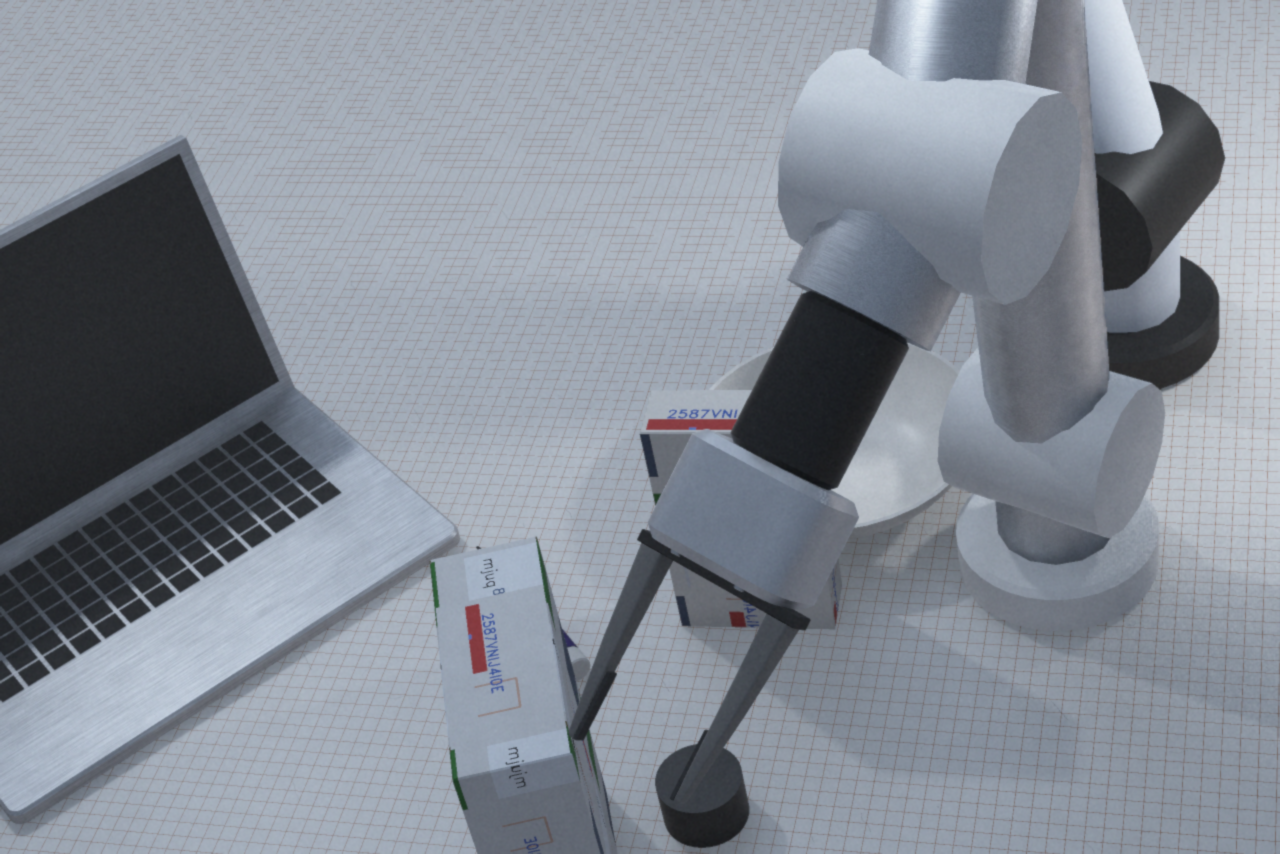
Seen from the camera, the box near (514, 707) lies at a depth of 1.06 m.
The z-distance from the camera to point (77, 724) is 1.38 m.
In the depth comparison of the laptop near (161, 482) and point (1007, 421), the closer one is point (1007, 421).
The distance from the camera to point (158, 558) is 1.49 m.
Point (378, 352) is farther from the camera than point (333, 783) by 0.31 m.
